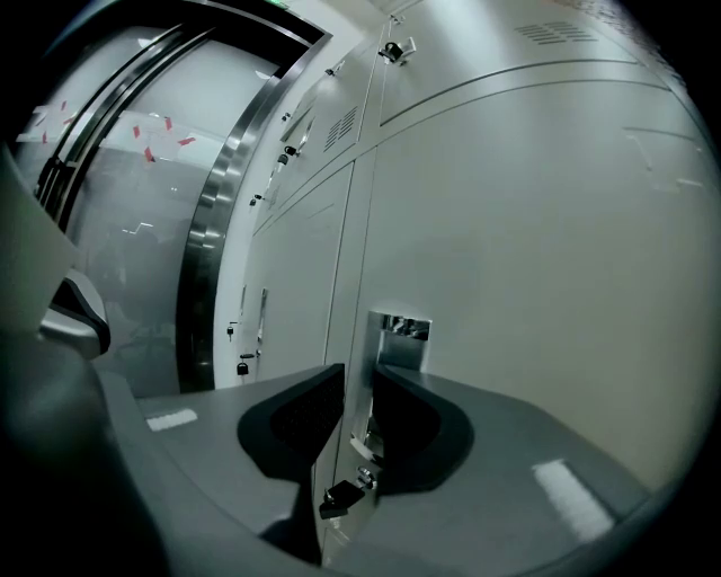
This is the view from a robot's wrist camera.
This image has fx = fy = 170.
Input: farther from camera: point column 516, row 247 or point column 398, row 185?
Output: point column 398, row 185
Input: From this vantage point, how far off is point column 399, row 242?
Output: 10.8cm
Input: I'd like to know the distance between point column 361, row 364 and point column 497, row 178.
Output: 14.2cm
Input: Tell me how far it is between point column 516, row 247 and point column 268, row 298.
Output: 33.7cm
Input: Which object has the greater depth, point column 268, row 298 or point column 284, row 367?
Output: point column 268, row 298
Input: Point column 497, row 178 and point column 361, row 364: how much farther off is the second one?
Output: 4.8cm
